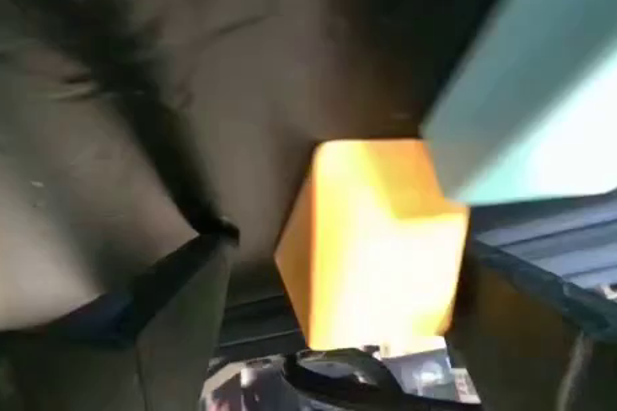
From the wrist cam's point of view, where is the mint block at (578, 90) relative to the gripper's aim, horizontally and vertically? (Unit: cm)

Move 1.9 centimetres to the right and 4.8 centimetres up.

